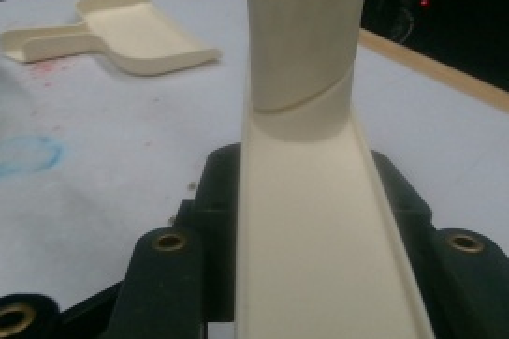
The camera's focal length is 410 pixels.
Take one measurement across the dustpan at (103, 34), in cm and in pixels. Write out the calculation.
Physical span ≈ 18.2 cm
Opposite edges: (0, 34), (188, 34)
Span in the image = 188 - 0 = 188 px
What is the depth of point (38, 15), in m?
0.458
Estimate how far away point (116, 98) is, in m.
0.351
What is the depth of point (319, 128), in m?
0.096
